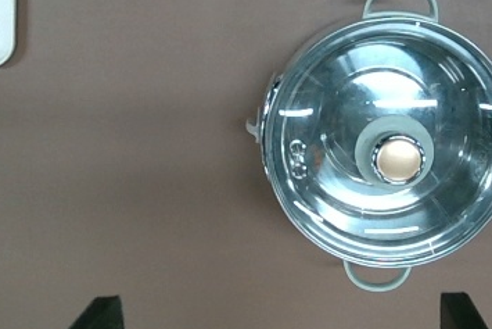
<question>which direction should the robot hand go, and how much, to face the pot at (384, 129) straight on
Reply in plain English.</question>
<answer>That's 7 cm to the right and 0 cm up.</answer>
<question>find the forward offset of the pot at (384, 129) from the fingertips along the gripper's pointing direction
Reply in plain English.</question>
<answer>Still 31 cm.</answer>
